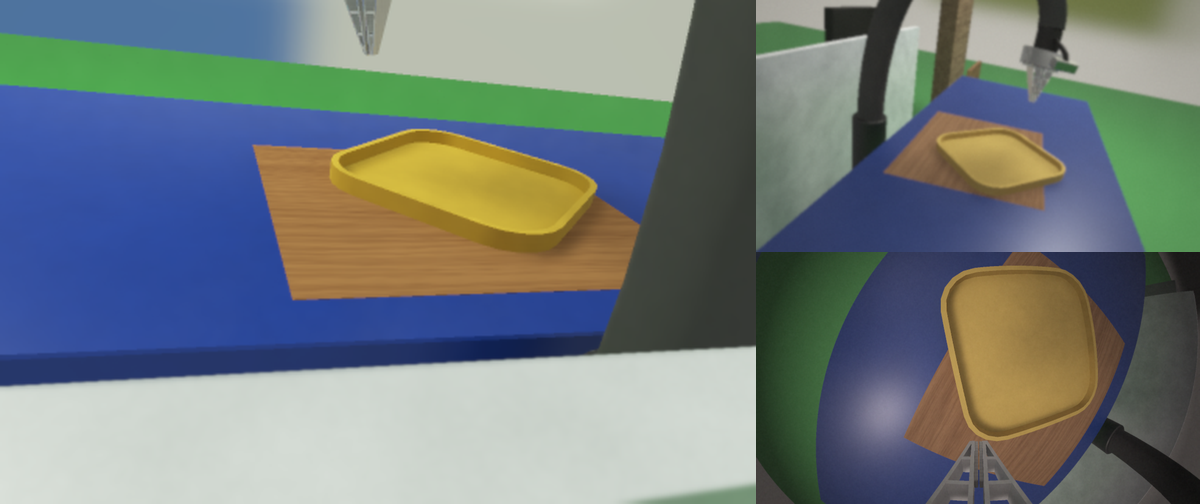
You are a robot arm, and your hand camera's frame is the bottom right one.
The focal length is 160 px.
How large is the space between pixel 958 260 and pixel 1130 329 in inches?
17.38

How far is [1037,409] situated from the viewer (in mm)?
256

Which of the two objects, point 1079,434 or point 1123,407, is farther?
point 1123,407

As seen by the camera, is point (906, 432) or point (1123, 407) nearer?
point (906, 432)

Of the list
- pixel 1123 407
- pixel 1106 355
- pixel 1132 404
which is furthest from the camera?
pixel 1123 407

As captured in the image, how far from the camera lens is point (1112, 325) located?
257mm

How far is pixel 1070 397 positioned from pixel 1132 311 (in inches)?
13.05

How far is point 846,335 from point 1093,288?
478 mm

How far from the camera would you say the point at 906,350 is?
0.705 ft

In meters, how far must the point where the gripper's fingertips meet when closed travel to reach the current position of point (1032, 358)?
0.17

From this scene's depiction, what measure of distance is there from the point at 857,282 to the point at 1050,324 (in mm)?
1185

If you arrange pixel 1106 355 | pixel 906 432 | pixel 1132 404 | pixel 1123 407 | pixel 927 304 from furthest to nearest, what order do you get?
pixel 1123 407
pixel 1132 404
pixel 1106 355
pixel 906 432
pixel 927 304

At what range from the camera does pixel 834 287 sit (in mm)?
680

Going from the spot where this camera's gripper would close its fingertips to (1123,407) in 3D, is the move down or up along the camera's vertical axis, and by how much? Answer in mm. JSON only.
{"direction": "down", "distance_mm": 60}

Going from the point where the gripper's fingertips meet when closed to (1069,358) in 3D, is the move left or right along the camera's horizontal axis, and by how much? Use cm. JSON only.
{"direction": "right", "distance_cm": 16.2}

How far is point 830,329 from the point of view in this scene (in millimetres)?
737

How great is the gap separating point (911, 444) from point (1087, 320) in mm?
384

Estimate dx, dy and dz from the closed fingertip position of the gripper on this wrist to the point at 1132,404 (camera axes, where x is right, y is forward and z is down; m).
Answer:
(0.573, 0.269, 0.049)

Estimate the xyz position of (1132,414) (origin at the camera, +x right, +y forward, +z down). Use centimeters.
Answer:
(55.7, 37.0, 13.3)

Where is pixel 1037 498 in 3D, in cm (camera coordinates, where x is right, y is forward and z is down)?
(15.3, 31.1, 31.3)

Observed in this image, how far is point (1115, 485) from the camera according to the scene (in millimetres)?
294

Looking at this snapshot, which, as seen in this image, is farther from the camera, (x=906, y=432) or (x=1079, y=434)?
(x=1079, y=434)

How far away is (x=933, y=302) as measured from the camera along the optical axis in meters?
0.21

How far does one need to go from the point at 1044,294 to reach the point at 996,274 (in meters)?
0.09

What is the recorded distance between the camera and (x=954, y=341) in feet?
0.72

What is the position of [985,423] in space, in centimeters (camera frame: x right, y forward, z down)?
(1.2, 24.7, 7.2)

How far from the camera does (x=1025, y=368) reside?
240 mm
